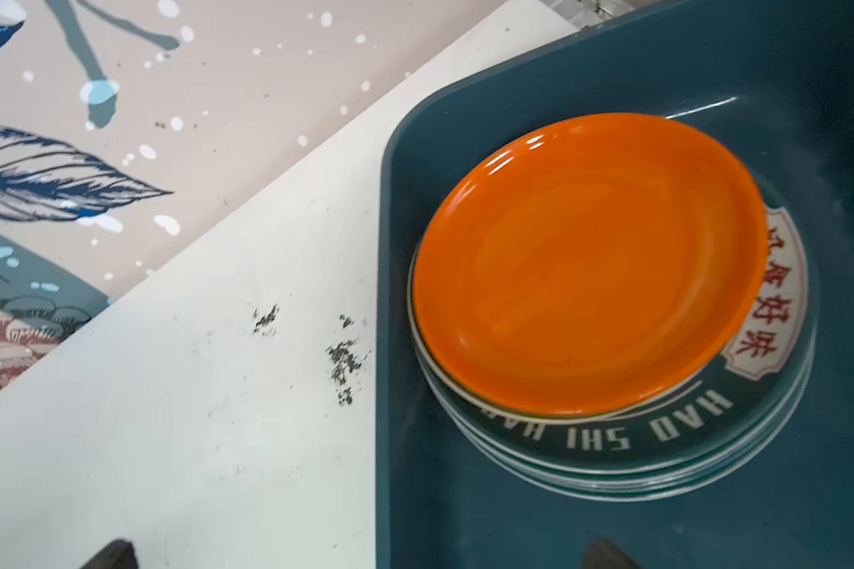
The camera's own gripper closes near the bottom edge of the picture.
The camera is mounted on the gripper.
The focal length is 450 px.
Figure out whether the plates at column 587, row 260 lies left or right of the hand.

The plates at column 587, row 260? right.

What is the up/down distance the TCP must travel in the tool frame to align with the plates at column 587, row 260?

Approximately 0.007 meters up.

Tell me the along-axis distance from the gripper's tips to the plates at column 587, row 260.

I'd say 0.142 meters.

